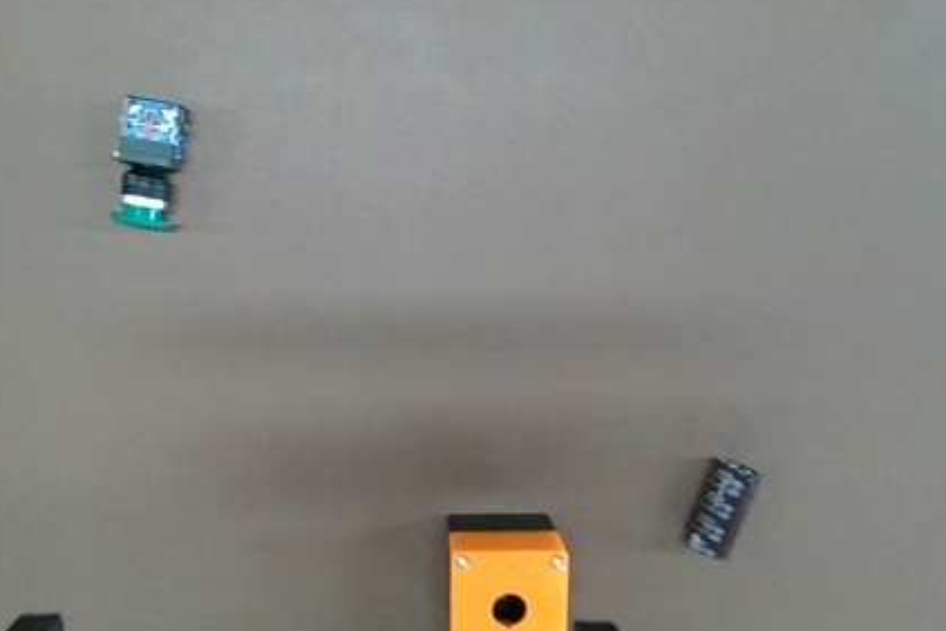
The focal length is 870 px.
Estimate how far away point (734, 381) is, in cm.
57.2
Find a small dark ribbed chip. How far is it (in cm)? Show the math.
Pixel: (727, 491)
Edges: (702, 553), (738, 463)
Size in pixels = sqrt((738 - 702)^2 + (553 - 463)^2) = 97 px
True size: about 6.3 cm
Distance from the camera = focal length * true size / size in pixels = 870 * 6.3 / 97 = 56.5 cm
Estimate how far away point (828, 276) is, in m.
0.559
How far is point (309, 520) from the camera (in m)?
0.594
